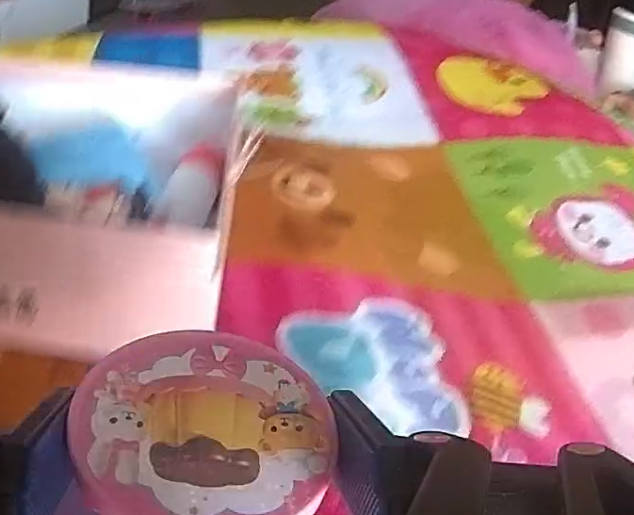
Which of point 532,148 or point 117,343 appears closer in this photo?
point 117,343

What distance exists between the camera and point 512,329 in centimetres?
39.7

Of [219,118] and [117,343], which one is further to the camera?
[219,118]

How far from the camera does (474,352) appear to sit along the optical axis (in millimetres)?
371

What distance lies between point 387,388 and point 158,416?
0.694 ft

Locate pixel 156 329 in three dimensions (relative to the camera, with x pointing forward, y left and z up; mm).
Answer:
(284, 66, -30)

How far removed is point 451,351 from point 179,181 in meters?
0.175

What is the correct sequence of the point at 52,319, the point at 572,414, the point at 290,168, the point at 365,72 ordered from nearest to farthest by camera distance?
the point at 52,319 → the point at 572,414 → the point at 290,168 → the point at 365,72

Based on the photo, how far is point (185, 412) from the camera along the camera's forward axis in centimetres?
11.9

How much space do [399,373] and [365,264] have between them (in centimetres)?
9.4

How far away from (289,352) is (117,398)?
0.207 m

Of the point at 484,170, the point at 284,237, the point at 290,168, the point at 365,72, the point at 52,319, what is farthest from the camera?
the point at 365,72

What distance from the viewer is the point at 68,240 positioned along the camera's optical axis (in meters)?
0.260

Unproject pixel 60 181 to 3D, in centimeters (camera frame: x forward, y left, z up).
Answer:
(33.2, 12.7, 3.8)

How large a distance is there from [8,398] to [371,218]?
0.266m

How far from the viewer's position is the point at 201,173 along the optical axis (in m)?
0.396

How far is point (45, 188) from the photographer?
0.324m

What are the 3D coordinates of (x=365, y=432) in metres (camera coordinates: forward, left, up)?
(0.112, -0.008, -0.028)

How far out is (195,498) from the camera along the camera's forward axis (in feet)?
0.354

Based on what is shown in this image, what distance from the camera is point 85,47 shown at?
60.8 centimetres

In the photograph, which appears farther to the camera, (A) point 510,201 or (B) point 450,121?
(B) point 450,121

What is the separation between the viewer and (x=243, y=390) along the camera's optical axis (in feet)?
0.409

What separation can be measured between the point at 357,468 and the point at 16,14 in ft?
7.114
